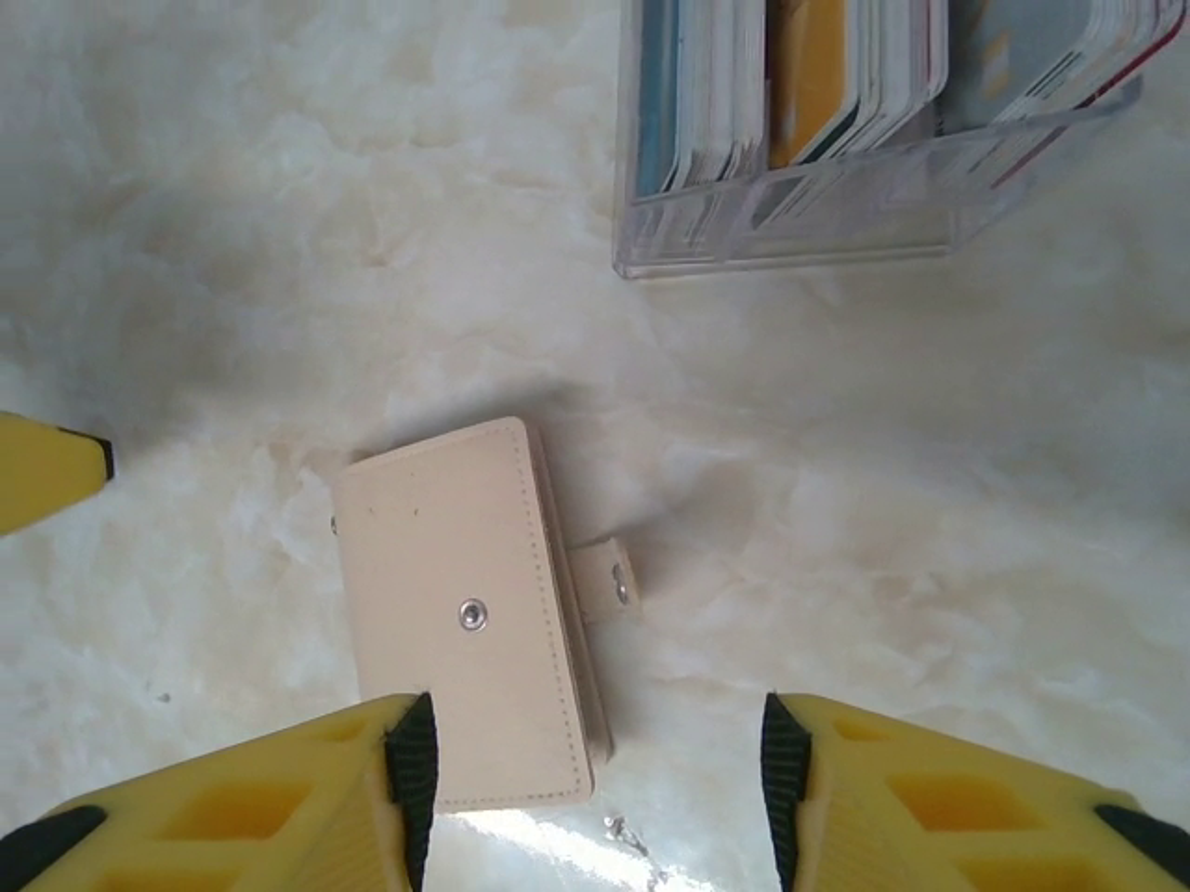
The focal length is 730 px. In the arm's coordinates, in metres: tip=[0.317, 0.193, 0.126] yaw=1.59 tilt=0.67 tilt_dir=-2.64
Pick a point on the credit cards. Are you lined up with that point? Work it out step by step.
Credit cards: at (811, 77)
Spot straight below the gripper: (744, 633)
Error right in the image: about 0.027 m
Error up in the image: about 0.120 m
Image right, in the arm's axes = (cos(yaw), sin(yaw)) = (cos(1.59), sin(1.59)) = (-0.019, 1.000)
Image up, in the arm's axes = (-sin(yaw), cos(yaw)) = (-1.000, -0.019)
Move = error right * image right + error up * image up = 0.027 * (-0.019, 1.000) + 0.120 * (-1.000, -0.019) = (-0.121, 0.025) m
Goal = tip + move = (0.317, 0.193) + (-0.121, 0.025) = (0.196, 0.218) m
Distance to move = sqrt((-0.121)^2 + 0.025^2) = 0.124 m
Lined up (within 0.02 m)? 0.124 >= 0.02, so no
